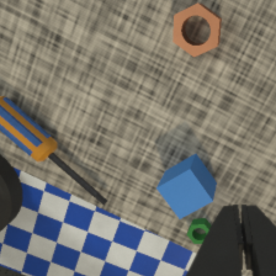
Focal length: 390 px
The nut @ (184, 37) sits 280 mm from the camera.
distance from the screwdriver @ (30, 137) to the block @ (187, 186) is roughly 130 mm
The point at (52, 240) lies at roughly 393 mm from the camera.
From the lens, the block @ (187, 186) is about 299 mm away.
The depth gap between the point at (226, 26) and the farther point at (33, 148) is 54 mm.
